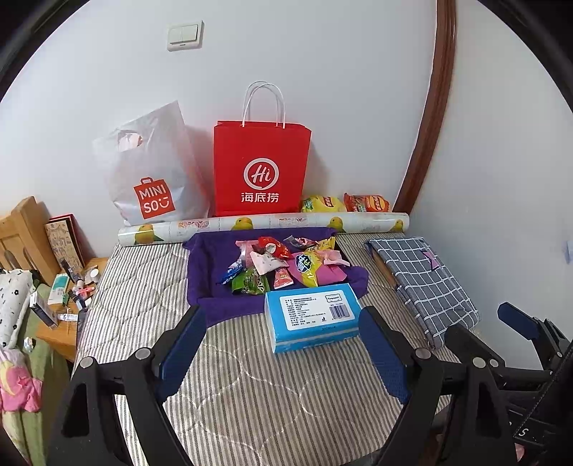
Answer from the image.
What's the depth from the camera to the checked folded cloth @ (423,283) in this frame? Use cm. roughly 46.1 cm
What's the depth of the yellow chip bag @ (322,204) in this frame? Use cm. roughly 64.3 cm
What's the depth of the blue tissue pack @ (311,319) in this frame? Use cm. roughly 32.2 cm
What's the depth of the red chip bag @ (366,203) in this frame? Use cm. roughly 69.5 cm
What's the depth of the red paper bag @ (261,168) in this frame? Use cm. roughly 49.4 cm
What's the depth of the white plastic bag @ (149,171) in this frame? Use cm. roughly 39.4 cm
